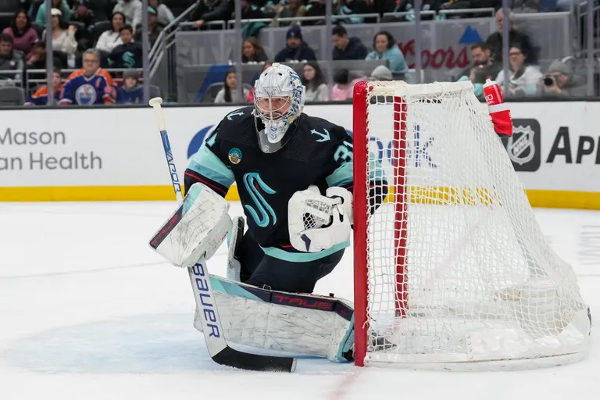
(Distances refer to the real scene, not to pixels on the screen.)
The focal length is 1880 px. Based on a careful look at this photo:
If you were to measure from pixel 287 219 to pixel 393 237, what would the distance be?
404mm

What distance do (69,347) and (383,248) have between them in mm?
1142

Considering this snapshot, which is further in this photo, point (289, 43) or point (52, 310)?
point (289, 43)

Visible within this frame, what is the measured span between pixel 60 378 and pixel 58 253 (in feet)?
16.3

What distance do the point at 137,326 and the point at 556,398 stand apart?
7.24 ft

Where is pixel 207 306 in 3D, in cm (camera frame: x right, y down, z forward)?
(-28, 33, 574)

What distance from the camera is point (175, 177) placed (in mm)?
6016

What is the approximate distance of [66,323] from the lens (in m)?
6.92

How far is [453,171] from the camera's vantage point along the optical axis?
5961 millimetres

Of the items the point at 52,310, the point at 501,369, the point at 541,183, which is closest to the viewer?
the point at 501,369

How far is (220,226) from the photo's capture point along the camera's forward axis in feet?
18.4

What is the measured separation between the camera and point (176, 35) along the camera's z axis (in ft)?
51.2

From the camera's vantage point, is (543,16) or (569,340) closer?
(569,340)

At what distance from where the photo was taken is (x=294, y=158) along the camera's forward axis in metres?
5.77

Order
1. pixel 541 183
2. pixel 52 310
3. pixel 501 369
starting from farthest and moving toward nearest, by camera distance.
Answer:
pixel 541 183, pixel 52 310, pixel 501 369

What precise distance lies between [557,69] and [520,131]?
1.75 ft

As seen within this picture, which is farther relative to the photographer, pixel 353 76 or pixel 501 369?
pixel 353 76

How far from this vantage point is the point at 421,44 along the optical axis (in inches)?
578

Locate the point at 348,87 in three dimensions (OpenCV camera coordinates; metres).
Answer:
(0.39, -0.91, 15.16)

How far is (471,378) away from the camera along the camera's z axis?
17.5ft

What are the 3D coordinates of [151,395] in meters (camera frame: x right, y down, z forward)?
(-0.40, 0.52, 5.04)

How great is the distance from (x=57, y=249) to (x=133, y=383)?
542 centimetres

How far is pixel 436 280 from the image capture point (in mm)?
5750
